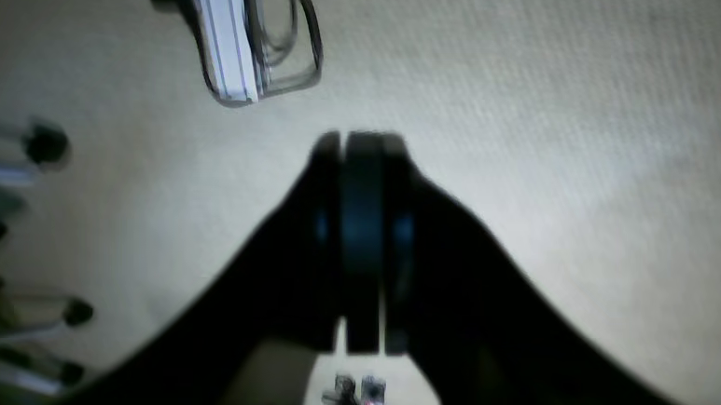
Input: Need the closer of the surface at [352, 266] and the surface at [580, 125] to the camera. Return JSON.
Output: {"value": "surface at [352, 266]"}
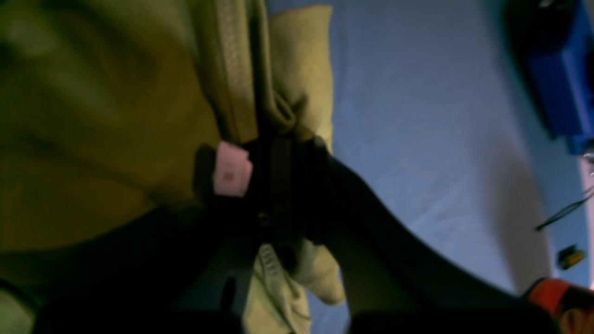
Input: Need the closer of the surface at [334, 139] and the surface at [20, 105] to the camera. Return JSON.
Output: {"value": "surface at [20, 105]"}
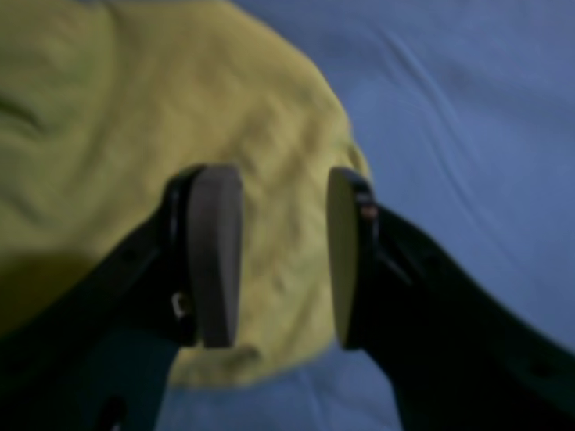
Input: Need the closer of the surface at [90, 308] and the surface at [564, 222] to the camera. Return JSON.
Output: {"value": "surface at [90, 308]"}
